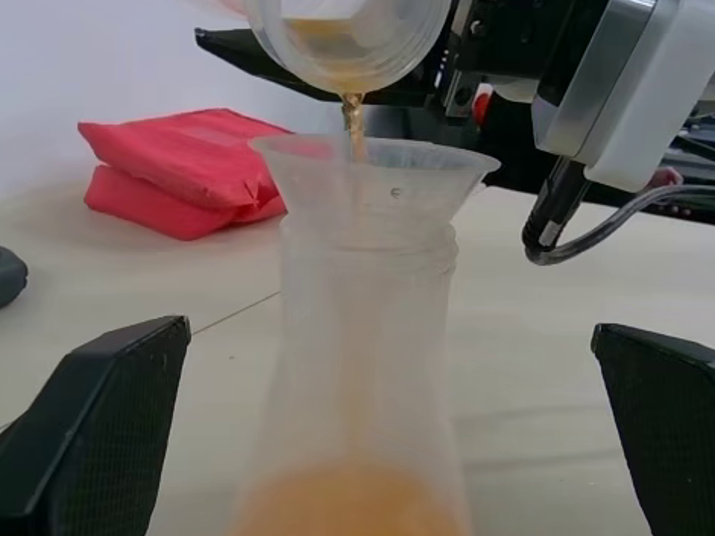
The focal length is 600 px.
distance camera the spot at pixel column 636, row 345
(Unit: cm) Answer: approx. 8.9cm
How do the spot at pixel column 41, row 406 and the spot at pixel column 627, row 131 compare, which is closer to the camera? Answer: the spot at pixel column 41, row 406
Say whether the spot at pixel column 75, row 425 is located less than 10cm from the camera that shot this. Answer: yes
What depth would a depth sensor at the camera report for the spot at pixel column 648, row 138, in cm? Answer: approx. 14.1cm
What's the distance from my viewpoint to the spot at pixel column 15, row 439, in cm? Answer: approx. 6.0cm
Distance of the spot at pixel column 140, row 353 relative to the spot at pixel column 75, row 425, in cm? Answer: approx. 1.8cm
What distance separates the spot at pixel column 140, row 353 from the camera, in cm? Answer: approx. 7.8cm
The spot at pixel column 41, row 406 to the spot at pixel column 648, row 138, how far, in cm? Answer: approx. 13.6cm
